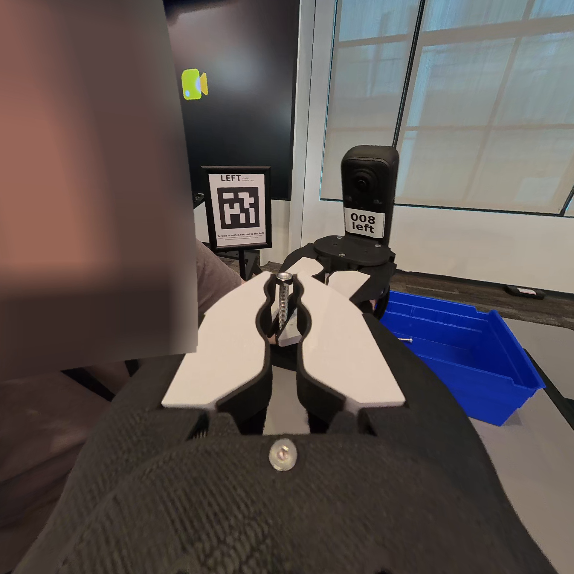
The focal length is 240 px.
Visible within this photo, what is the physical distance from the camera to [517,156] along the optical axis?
7.167 ft

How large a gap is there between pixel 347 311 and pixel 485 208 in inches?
123.09

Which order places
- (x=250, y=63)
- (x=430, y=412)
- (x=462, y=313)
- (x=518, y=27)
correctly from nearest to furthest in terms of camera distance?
(x=430, y=412), (x=462, y=313), (x=250, y=63), (x=518, y=27)

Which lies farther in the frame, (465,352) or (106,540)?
(465,352)

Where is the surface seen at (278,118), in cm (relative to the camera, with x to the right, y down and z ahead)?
(-4.6, -88.9, 126.9)

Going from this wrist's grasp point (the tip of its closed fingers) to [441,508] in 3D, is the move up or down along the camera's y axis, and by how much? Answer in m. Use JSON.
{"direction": "down", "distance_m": 0.046}

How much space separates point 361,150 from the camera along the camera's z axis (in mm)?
197

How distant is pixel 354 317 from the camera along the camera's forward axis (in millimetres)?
94

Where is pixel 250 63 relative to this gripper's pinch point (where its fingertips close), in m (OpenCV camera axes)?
(-0.181, -1.119, 1.066)

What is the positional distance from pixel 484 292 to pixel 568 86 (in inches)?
69.35

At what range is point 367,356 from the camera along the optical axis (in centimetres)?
7.8

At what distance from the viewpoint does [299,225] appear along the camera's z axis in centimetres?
290.7

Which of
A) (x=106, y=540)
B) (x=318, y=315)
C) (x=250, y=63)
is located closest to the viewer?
(x=106, y=540)

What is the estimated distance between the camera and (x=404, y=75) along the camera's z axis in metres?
2.22

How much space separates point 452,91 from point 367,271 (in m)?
2.98

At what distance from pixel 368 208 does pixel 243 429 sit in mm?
340

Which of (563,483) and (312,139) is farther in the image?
(312,139)

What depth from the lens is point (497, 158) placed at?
2.23m

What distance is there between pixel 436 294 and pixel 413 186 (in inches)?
45.11

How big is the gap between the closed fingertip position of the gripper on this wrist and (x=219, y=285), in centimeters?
33.1

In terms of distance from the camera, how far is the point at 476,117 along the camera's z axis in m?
2.17

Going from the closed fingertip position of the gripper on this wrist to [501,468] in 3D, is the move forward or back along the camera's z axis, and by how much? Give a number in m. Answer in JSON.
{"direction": "forward", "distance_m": 0.171}

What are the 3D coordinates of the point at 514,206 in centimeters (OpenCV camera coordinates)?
(219.5, -77.8, 232.5)

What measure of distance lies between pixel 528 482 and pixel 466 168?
9.365 feet

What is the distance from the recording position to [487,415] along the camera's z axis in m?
0.37

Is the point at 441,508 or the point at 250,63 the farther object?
the point at 250,63

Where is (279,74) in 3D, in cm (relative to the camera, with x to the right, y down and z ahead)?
(-3.6, -105.1, 119.3)
